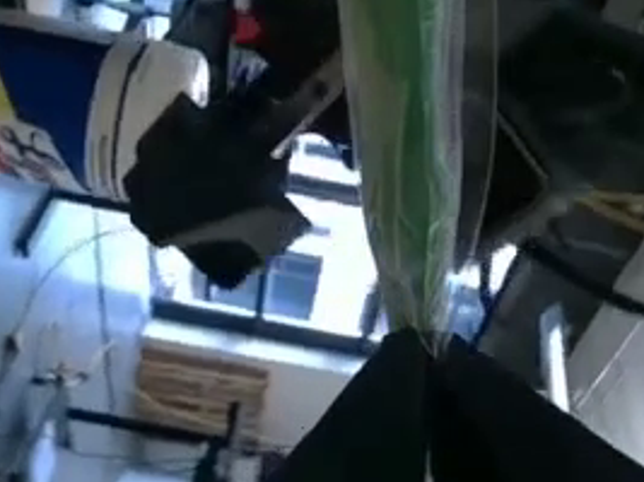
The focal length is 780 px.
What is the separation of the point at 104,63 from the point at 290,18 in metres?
0.251

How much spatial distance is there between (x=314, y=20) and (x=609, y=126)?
11.6cm

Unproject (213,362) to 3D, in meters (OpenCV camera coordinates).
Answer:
(-0.685, 0.778, 5.042)

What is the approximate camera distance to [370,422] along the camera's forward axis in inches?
3.01

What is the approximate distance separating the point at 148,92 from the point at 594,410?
489.1cm

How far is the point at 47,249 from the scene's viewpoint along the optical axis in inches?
139.73

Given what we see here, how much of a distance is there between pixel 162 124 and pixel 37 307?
3.590m

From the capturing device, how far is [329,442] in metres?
0.073

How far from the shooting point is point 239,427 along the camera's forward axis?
3932 mm

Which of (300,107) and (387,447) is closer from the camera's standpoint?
(387,447)

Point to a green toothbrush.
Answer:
(399, 80)

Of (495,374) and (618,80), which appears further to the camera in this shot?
(618,80)

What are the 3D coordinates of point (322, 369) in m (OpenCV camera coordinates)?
(0.008, 0.828, 5.042)

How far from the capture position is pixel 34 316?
3595mm

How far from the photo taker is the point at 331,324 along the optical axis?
5.017 metres

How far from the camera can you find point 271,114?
0.814 feet

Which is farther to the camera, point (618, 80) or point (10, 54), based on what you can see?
point (10, 54)

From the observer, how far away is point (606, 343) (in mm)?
4840
